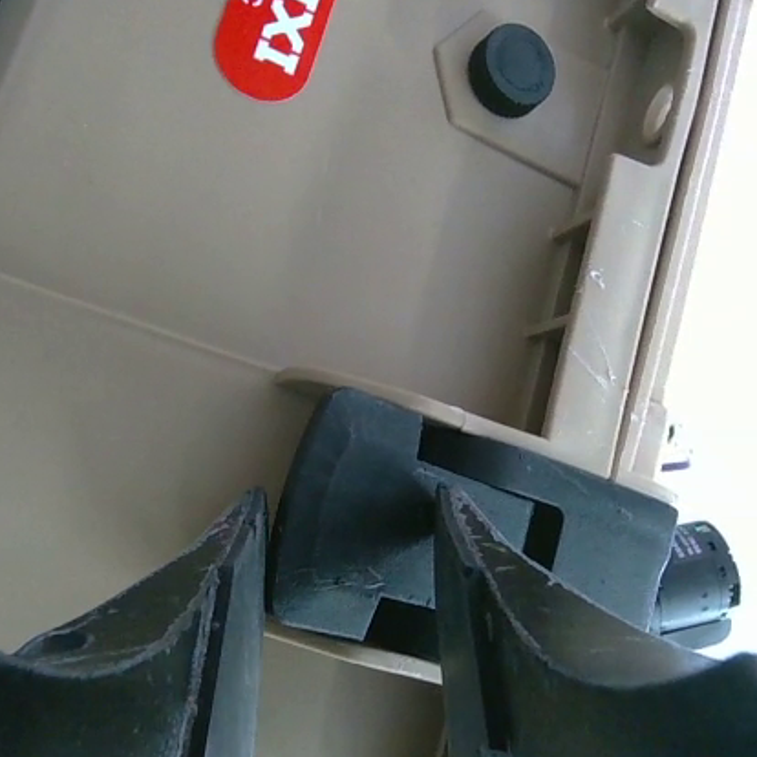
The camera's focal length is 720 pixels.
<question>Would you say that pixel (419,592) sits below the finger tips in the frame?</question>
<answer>Yep.</answer>
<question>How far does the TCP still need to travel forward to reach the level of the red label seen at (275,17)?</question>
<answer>0.105 m.</answer>
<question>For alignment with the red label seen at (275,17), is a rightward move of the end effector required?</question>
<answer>Nope.</answer>
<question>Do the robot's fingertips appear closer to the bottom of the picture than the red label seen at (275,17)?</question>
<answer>Yep.</answer>
